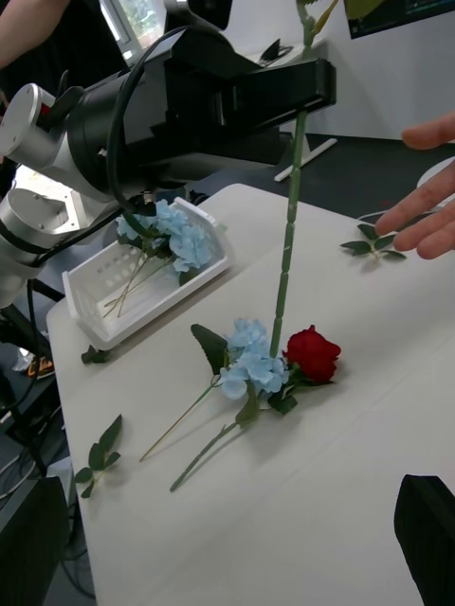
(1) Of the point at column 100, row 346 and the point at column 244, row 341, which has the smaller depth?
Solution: The point at column 244, row 341.
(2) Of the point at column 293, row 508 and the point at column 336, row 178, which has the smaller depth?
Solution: The point at column 293, row 508.
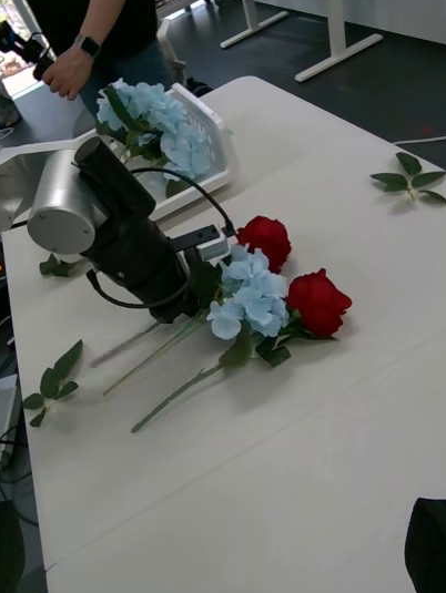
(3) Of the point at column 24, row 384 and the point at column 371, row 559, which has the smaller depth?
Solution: The point at column 371, row 559.
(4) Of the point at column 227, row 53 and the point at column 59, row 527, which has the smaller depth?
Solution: The point at column 59, row 527.
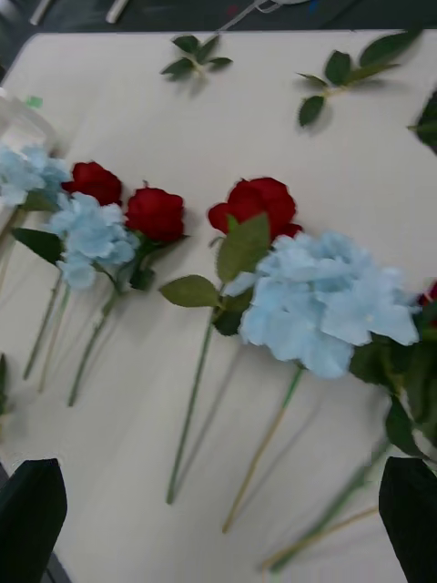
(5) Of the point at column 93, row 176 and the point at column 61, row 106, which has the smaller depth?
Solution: The point at column 93, row 176.
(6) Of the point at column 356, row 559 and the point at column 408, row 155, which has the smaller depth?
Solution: The point at column 356, row 559.
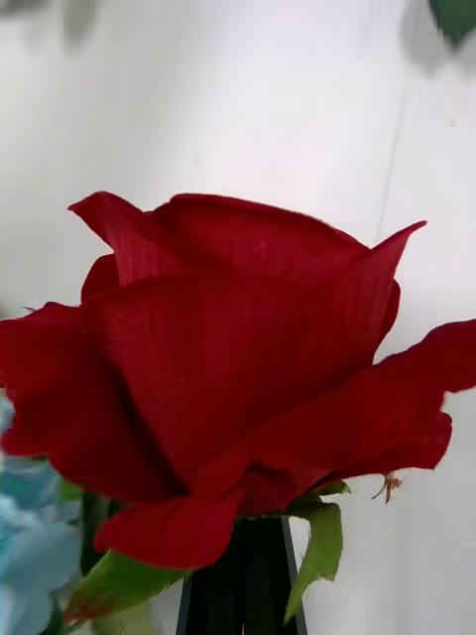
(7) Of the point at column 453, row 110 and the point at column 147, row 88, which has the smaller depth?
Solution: The point at column 453, row 110.
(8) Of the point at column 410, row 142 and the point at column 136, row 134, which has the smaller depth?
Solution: The point at column 410, row 142.
